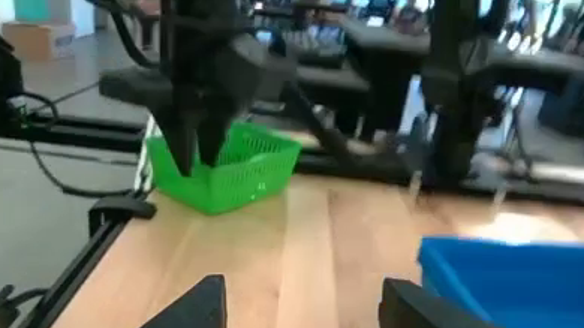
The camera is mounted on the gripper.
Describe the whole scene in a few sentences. A blurry view from a gripper looks across a light wooden tabletop with a green plastic basket near the far left and part of a blue container at the right. Black robot arms and a dark metal frame stand around the table. Behind them is a cluttered indoor room with a cardboard box on the floor at the left.
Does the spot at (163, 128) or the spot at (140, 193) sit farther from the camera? spot at (140, 193)
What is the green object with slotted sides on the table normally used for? Holding or carrying small items
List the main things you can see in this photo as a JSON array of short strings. ["green plastic basket", "blue container", "wooden tabletop", "black robot arms", "black gripper fingers", "dark metal frame", "black cables", "cardboard box"]
